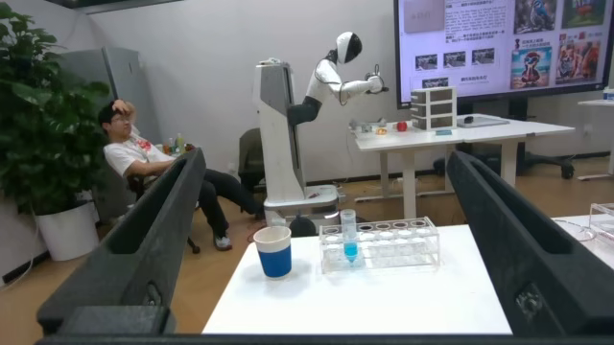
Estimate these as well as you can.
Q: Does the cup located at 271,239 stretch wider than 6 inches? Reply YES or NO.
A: NO.
